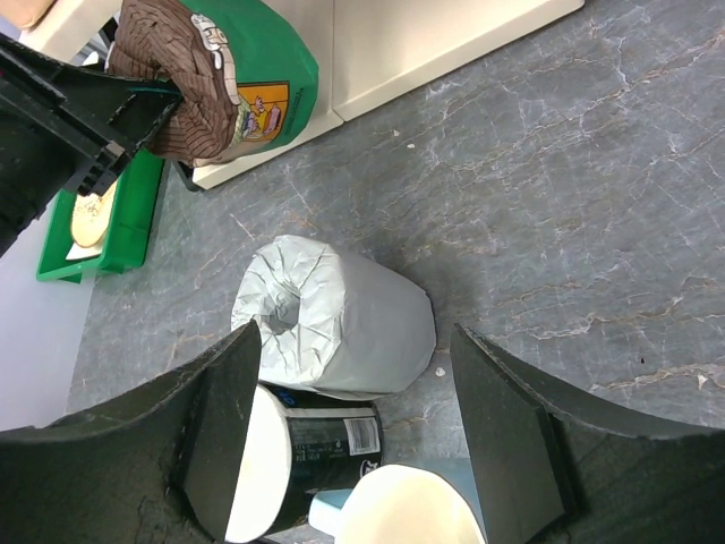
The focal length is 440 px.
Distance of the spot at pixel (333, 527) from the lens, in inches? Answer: 9.3 in.
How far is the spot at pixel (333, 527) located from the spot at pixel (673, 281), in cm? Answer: 24.0 cm.
